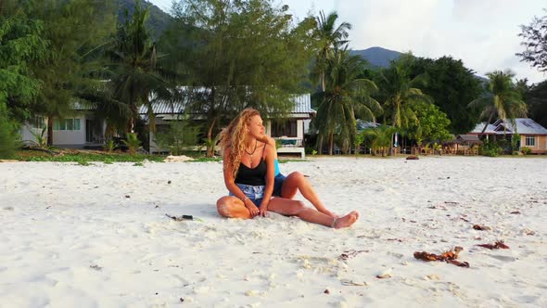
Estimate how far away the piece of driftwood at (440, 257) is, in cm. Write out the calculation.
Edge pixels: (413, 254), (469, 263)
True size ~ 40.2 cm
Apparent size = sqrt((469 - 413)**2 + (263 - 254)**2) = 57 px
Focal length ~ 440 px
Depth = focal length * true size / apparent size = 440 * 40.2 / 57 = 310.3 cm
